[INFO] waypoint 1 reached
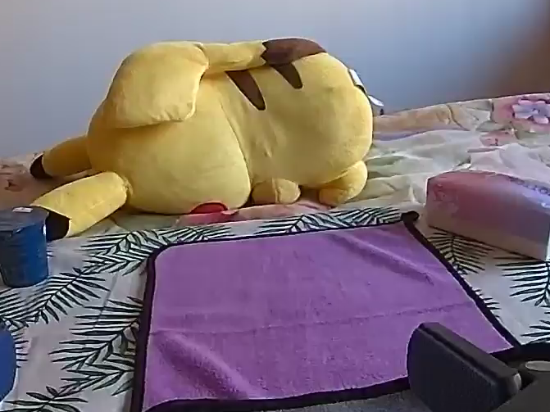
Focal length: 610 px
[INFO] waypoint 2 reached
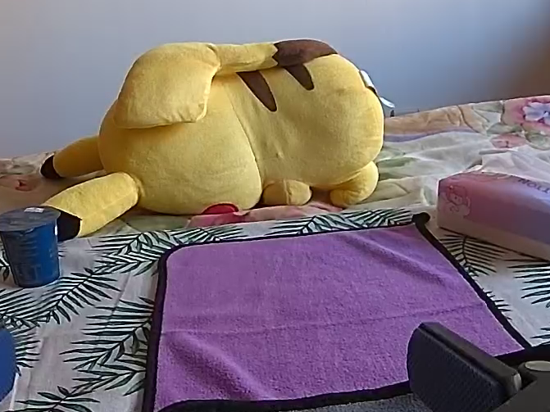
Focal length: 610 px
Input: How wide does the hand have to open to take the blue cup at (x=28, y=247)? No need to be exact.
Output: 6 cm
